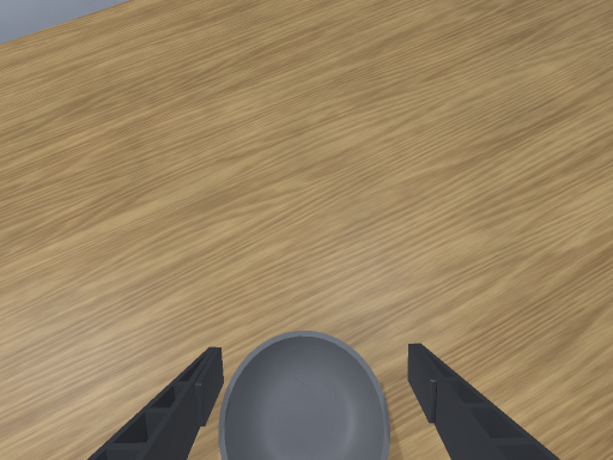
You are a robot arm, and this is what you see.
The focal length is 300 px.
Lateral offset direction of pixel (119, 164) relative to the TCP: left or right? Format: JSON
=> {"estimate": "left"}
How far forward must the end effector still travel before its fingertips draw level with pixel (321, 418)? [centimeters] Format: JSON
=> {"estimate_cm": 3.1}
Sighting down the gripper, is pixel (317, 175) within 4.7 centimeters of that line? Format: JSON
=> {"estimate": false}
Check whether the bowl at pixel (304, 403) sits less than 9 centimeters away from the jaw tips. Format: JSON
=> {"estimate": true}
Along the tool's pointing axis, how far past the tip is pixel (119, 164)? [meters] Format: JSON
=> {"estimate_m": 0.143}
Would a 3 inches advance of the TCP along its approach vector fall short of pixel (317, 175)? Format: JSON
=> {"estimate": true}
